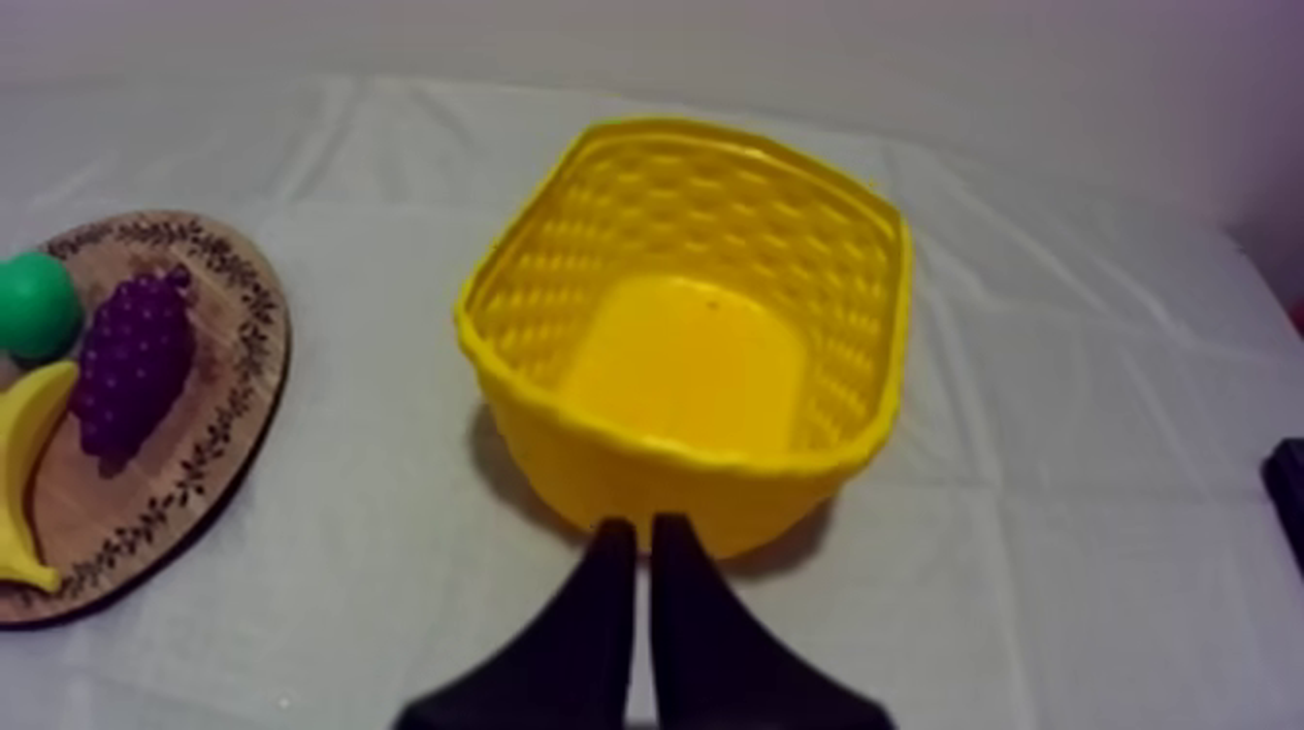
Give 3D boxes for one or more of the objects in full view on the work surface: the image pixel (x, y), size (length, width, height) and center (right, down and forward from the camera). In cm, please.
- yellow plastic basket: [707, 323]; [22.1, 18.0, 10.4]; [2.1, -1.5, 36.6] cm

